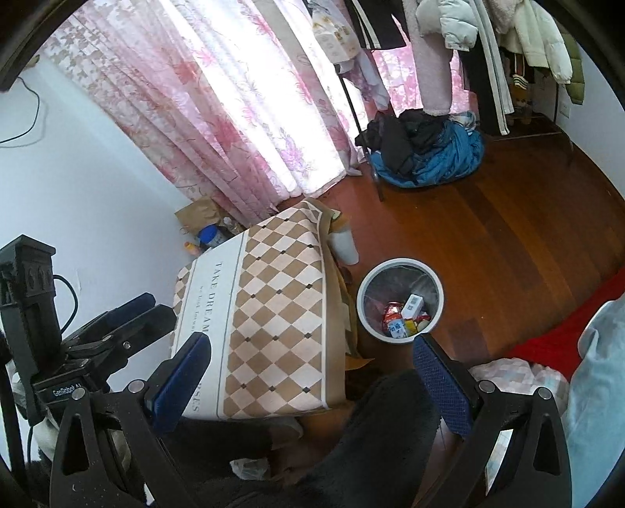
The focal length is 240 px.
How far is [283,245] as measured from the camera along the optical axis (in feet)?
2.201

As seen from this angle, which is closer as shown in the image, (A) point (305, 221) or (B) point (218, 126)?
(A) point (305, 221)

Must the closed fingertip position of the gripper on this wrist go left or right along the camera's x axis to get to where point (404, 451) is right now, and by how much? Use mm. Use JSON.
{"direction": "right", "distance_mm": 142}

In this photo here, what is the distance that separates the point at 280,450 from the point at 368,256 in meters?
0.923

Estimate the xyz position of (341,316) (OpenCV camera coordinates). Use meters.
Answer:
(0.067, 0.114, 0.520)

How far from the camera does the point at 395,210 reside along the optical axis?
109.7 centimetres

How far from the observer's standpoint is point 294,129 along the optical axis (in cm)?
102.3

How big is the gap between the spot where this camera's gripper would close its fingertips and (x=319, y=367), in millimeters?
371

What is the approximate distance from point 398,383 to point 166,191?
1.553 meters

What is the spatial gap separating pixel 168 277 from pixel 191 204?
1.527 feet

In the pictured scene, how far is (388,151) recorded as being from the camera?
3.169 feet

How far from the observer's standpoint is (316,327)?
50.6 cm

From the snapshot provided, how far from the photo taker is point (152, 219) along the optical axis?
3.903ft

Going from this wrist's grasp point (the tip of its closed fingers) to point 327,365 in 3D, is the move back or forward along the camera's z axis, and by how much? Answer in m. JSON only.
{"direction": "forward", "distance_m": 0.323}

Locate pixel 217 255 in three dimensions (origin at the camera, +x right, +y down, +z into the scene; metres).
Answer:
(-0.323, -0.032, 0.791)

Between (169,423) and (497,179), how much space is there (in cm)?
140.7

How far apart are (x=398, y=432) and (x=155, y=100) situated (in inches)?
50.47

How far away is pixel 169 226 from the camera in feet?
4.287

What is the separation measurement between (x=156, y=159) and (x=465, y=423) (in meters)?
1.502

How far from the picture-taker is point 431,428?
0.936 ft

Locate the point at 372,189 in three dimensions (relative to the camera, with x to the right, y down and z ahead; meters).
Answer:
(0.330, -0.404, 1.229)

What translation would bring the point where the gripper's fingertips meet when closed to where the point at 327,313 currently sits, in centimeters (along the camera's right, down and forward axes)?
(3.6, 6.9, 38.5)

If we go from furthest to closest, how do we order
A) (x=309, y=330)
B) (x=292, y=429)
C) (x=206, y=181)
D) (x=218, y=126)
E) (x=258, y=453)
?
(x=206, y=181)
(x=218, y=126)
(x=292, y=429)
(x=258, y=453)
(x=309, y=330)

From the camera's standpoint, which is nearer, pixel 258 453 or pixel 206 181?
pixel 258 453

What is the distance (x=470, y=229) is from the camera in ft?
2.875

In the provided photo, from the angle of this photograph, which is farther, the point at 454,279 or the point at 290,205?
the point at 290,205

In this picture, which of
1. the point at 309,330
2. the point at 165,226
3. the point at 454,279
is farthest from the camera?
the point at 165,226
